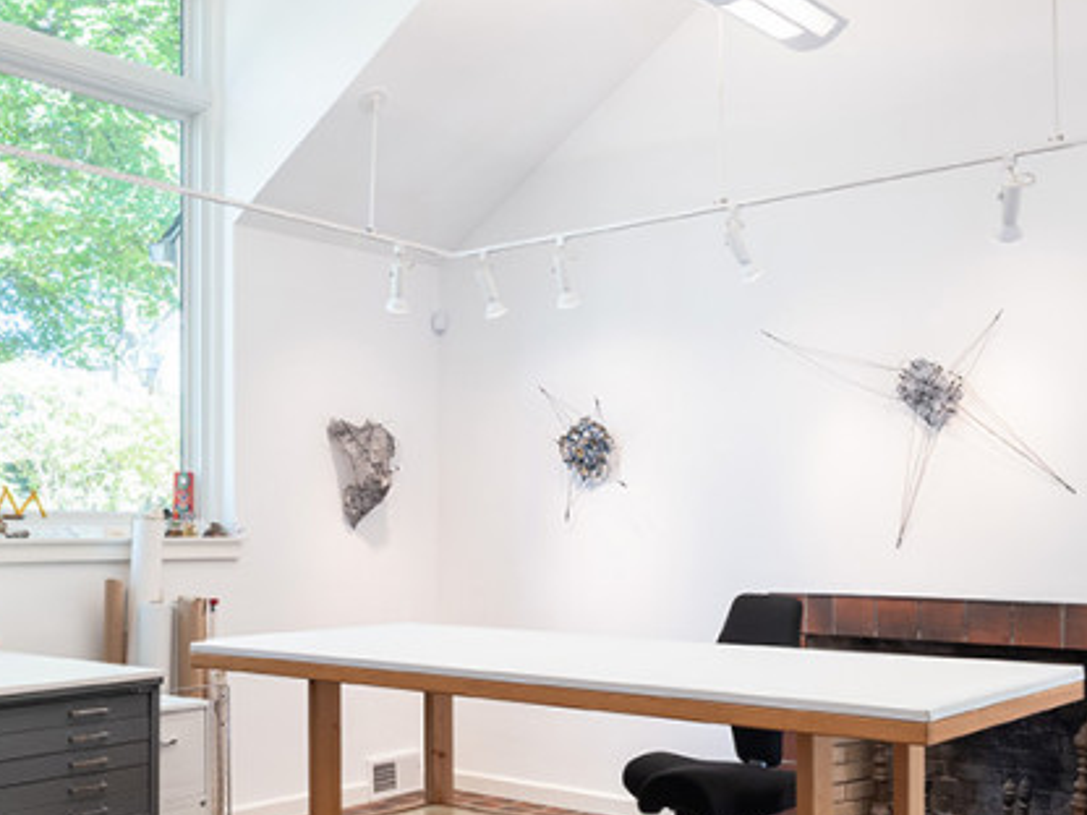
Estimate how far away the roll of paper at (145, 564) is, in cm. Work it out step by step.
Edge pixels: (148, 515), (145, 603)
Actual size: about 33.1 cm
Size in the image = sqrt((148 - 145)^2 + (603 - 515)^2) = 88 px
Focal length: about 1320 px
Distance from the camera = focal length * actual size / size in the image = 1320 * 33.1 / 88 = 496.5 cm
